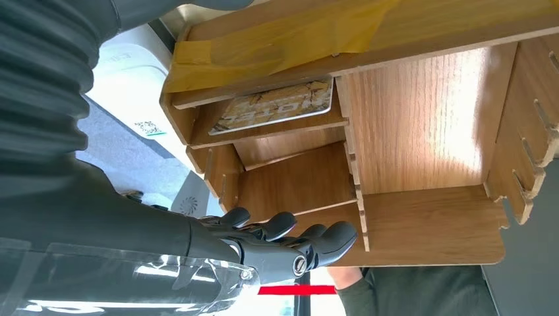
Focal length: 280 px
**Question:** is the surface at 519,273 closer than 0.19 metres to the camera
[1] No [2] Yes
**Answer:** 1

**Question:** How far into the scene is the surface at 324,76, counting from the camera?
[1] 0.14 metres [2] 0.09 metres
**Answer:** 1

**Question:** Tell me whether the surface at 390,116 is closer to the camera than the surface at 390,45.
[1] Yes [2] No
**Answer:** 2

